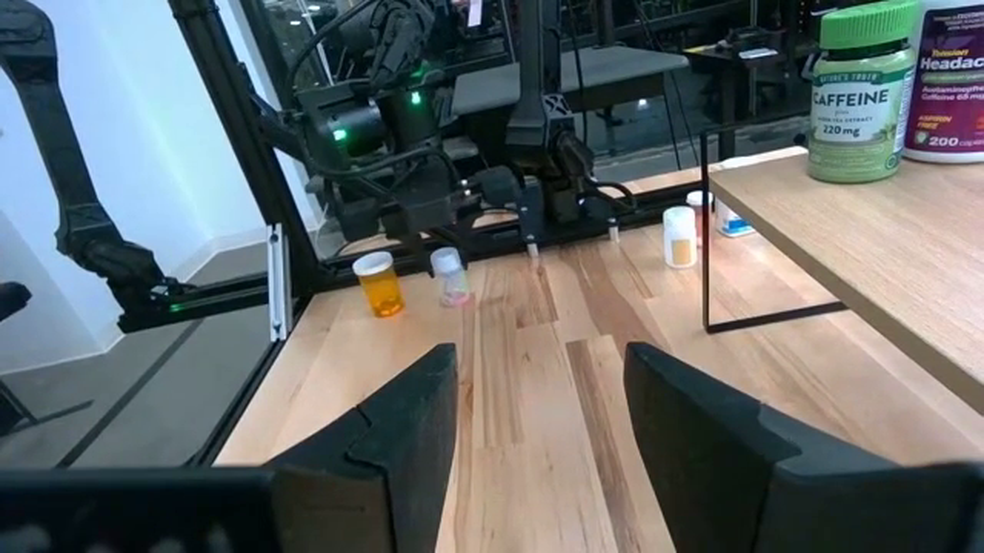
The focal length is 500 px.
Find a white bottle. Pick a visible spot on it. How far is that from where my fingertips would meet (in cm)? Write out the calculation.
Where the fingertips would meet: at (550, 364), depth ≈ 10.9 cm
White bottle: at (446, 260), depth ≈ 57.8 cm
Ahead = object depth − fingertip depth = 57.8 − 10.9 = 46.9 cm
Right of the fingertips ≈ -7.4 cm
Down from the fingertips ≈ -4.1 cm
Distance = √(ahead² + right² + down²) = √(46.9² + (-7.4)² + (-4.1)²) = 47.7 cm
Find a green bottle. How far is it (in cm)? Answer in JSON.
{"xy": [866, 66], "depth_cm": 28.1}
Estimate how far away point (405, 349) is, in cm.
52.8
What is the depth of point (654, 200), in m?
0.705
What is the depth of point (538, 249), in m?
0.671
